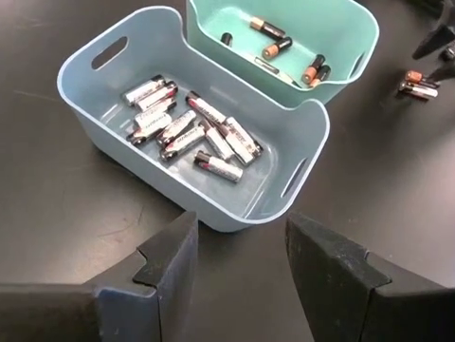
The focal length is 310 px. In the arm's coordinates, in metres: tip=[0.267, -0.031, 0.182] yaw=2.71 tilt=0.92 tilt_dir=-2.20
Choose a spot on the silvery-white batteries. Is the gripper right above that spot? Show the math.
Silvery-white batteries: at (194, 131)
Where the gripper would land: (173, 302)
Gap right in the image ≈ 0.006 m
Gap up in the image ≈ 0.160 m
Image right, in the arm's axes = (cos(yaw), sin(yaw)) = (cos(2.71), sin(2.71)) = (-0.908, 0.418)
Image up, in the arm's axes = (-sin(yaw), cos(yaw)) = (-0.418, -0.908)
Move = gap right × image right + gap up × image up = 0.006 × (-0.908, 0.418) + 0.160 × (-0.418, -0.908) = (-0.072, -0.143) m
Goal = tip + move = (0.267, -0.031) + (-0.072, -0.143) = (0.195, -0.174) m
Distance to move = √((-0.072)² + (-0.143)²) = 0.160 m
Lined up (within 0.02 m)? 0.160 ≥ 0.02, so no
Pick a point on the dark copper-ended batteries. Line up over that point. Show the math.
Dark copper-ended batteries: at (282, 47)
Where the gripper would land: (173, 302)
Gap right in the image ≈ 0.115 m
Gap up in the image ≈ 0.308 m
Image right, in the arm's axes = (cos(yaw), sin(yaw)) = (cos(2.71), sin(2.71)) = (-0.908, 0.418)
Image up, in the arm's axes = (-sin(yaw), cos(yaw)) = (-0.418, -0.908)
Move = gap right × image right + gap up × image up = 0.115 × (-0.908, 0.418) + 0.308 × (-0.418, -0.908) = (-0.233, -0.232) m
Goal = tip + move = (0.267, -0.031) + (-0.233, -0.232) = (0.034, -0.263) m
Distance to move = √((-0.233)² + (-0.232)²) = 0.329 m
Lined up to begin with (within 0.02 m)? 0.329 ≥ 0.02, so no
